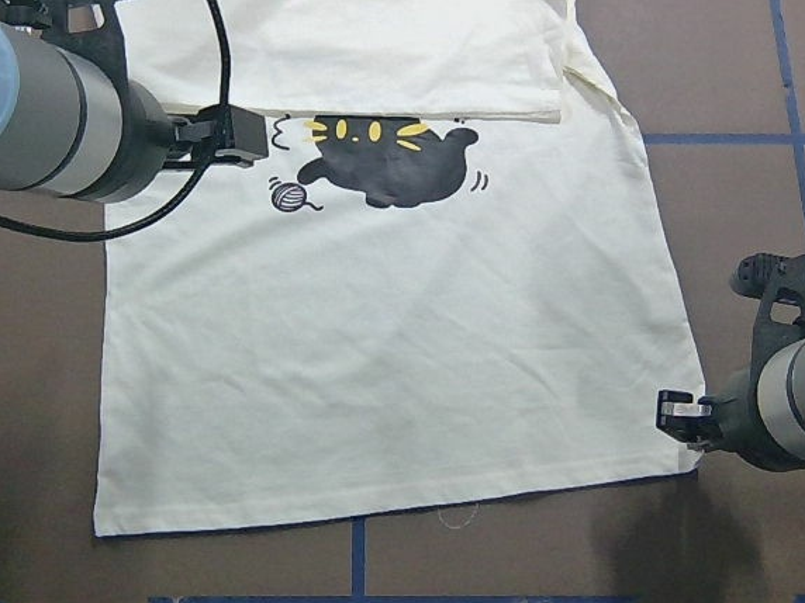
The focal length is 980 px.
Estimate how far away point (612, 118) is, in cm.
90.1
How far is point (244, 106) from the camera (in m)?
0.899
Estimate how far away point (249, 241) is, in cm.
86.1
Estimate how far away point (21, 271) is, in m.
0.852
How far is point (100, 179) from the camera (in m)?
0.526
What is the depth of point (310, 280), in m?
0.850
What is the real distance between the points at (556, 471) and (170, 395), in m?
0.321
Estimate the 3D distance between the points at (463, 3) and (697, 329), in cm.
37.4
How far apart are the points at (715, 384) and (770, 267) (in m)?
0.204
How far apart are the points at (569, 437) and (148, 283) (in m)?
0.377
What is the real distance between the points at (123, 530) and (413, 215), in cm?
35.3
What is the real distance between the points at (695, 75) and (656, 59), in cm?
3.9
